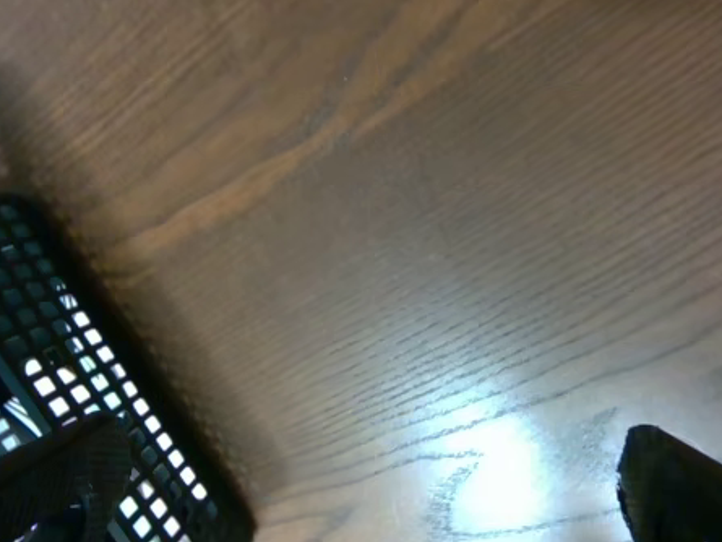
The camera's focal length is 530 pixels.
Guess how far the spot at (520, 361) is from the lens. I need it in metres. 0.268 m.
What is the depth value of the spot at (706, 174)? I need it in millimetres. 226 mm.
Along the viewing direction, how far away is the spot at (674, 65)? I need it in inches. 8.7 in.
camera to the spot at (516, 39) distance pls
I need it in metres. 0.233 m.
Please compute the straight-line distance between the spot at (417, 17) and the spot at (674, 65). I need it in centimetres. 11.4 cm.
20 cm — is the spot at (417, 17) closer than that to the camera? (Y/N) N.
